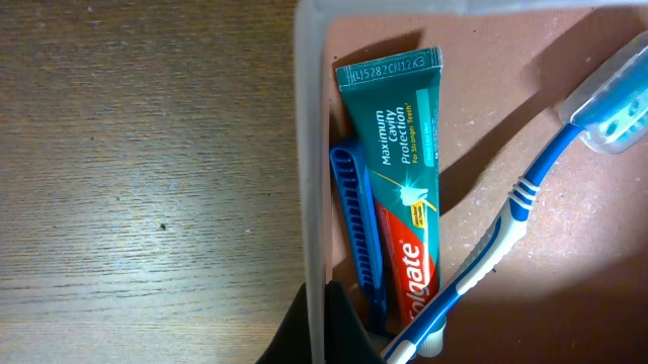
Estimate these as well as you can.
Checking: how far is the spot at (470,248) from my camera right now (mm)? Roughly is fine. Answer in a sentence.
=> Its depth is about 154 mm.
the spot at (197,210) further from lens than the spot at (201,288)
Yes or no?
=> No
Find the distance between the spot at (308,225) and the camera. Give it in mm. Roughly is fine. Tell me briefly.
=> Looks like 151 mm.
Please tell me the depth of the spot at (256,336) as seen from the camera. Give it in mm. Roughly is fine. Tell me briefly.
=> Roughly 195 mm from the viewpoint.
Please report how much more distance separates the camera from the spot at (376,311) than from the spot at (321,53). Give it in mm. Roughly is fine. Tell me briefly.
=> By about 48 mm.
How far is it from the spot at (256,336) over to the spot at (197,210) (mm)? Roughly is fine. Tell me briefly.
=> Around 92 mm, point to point.
